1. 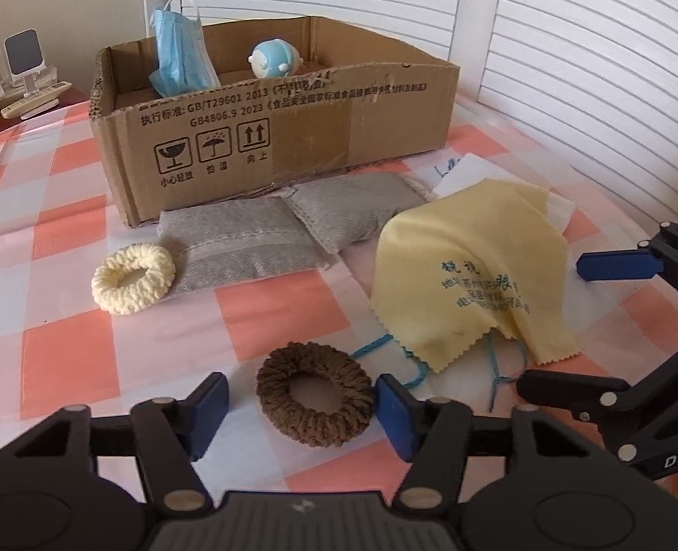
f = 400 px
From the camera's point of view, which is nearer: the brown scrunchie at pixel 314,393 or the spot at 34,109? the brown scrunchie at pixel 314,393
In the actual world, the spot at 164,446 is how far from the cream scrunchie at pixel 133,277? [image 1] 135 mm
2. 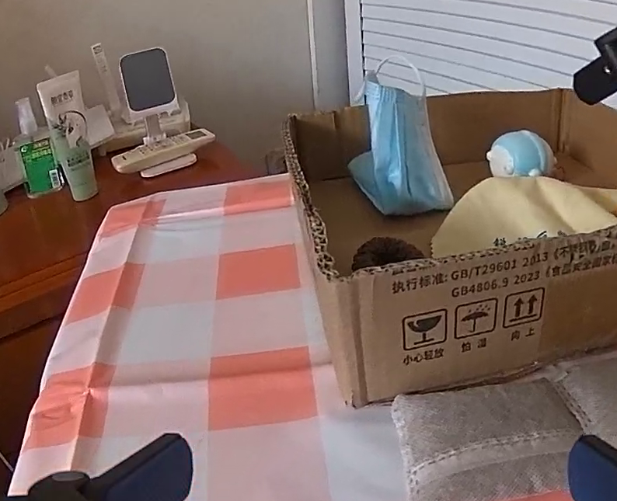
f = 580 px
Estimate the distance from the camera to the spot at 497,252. 233 mm
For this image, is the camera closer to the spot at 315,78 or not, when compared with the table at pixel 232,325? no
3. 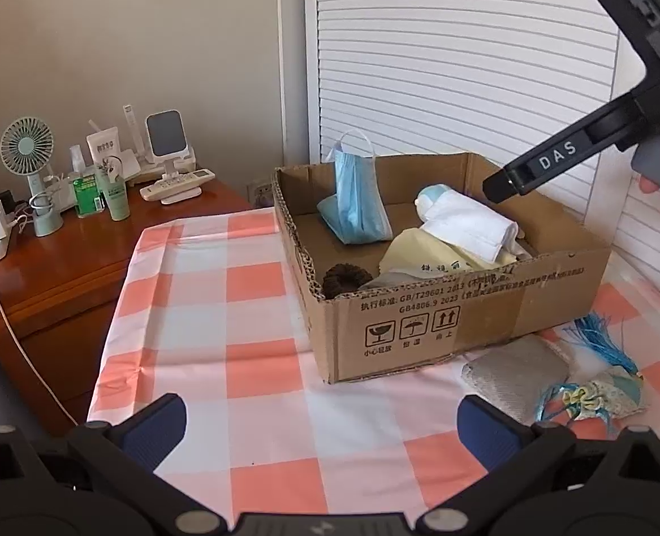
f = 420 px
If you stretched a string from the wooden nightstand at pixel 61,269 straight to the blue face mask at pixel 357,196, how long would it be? 442 mm
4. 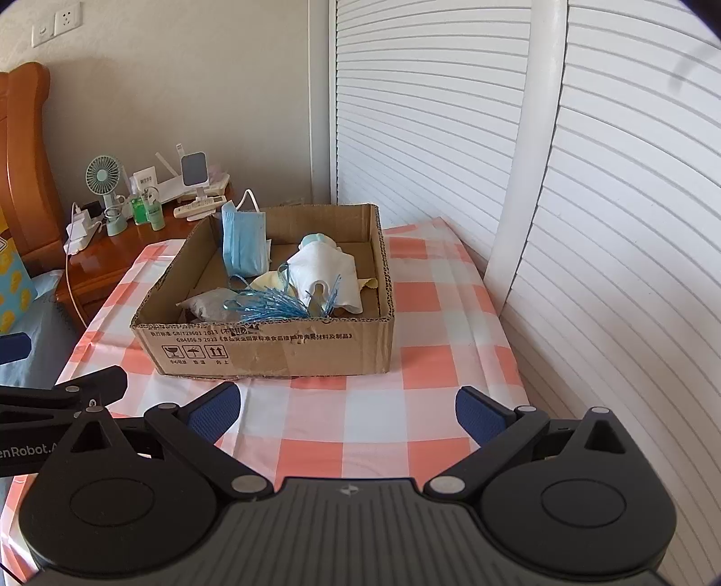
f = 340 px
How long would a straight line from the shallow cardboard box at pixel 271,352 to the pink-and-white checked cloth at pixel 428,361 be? 160 mm
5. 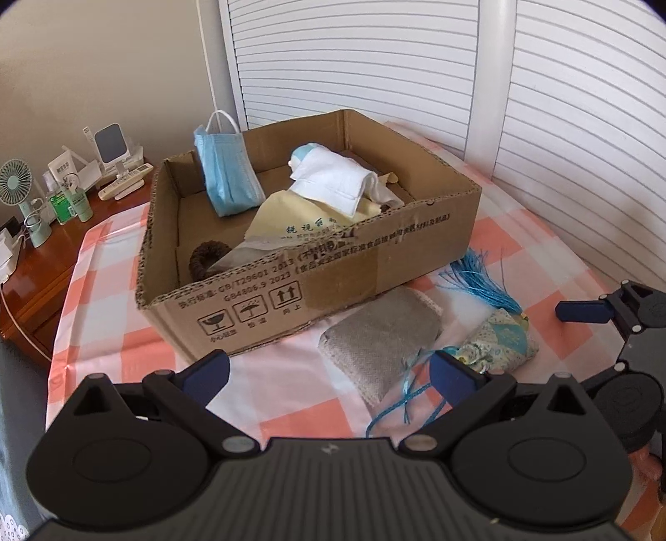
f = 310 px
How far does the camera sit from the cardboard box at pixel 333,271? 201 mm
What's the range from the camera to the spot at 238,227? 294 mm
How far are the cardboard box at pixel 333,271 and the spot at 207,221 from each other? 184 mm
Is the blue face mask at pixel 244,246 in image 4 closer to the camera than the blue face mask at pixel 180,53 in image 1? no
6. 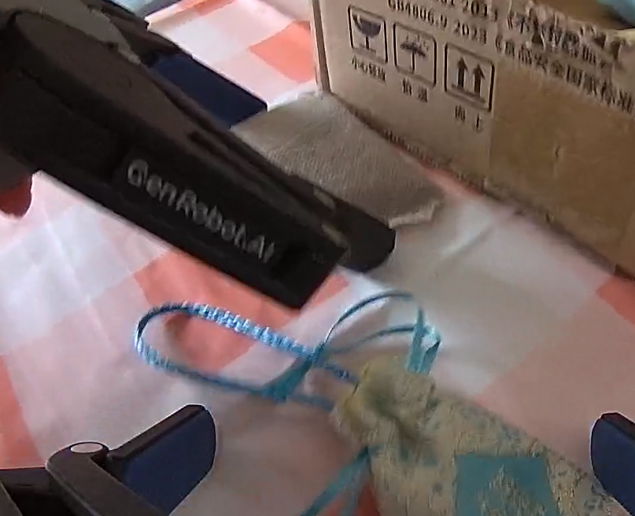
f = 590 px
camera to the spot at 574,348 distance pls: 160 mm
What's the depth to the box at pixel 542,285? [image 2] 246 mm
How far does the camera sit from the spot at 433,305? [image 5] 230 mm
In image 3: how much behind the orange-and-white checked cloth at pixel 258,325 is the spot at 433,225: 56 mm
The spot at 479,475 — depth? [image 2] 215 mm
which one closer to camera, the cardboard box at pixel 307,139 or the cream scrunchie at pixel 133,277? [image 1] the cream scrunchie
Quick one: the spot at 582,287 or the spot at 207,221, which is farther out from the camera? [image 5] the spot at 207,221
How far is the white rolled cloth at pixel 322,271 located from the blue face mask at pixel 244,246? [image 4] 127 mm
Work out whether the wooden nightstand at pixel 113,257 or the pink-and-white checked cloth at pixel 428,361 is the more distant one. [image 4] the wooden nightstand
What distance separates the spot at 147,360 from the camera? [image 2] 317 mm
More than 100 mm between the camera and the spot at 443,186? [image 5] yes
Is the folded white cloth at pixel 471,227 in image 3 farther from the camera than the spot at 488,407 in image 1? yes
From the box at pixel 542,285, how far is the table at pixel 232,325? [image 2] 179 mm
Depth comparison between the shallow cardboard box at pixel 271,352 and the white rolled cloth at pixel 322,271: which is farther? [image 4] the white rolled cloth
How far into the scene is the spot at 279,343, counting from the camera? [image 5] 226 mm
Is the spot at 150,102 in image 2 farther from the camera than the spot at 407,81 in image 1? yes
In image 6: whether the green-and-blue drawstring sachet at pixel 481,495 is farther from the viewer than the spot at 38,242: no
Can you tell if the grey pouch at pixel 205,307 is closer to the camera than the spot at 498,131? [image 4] yes
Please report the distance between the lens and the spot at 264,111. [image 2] 1059 mm
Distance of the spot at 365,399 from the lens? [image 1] 142 mm
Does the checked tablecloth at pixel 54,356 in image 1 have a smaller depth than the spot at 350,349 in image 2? yes
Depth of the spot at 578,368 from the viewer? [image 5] 176 mm
